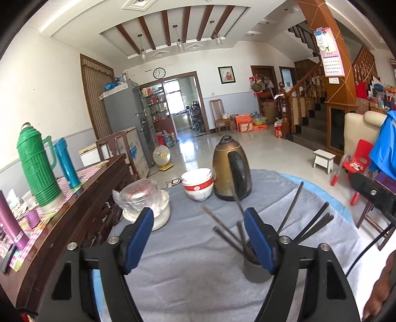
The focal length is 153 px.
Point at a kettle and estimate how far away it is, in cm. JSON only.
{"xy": [232, 169], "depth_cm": 50.3}
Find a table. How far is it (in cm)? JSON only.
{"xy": [188, 259], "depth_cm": 36.6}
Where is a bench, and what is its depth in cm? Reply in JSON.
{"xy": [193, 272], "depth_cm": 32.8}
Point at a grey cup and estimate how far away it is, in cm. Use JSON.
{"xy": [254, 271], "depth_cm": 24.7}
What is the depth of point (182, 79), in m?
4.054
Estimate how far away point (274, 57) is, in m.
3.806
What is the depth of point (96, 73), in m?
2.092
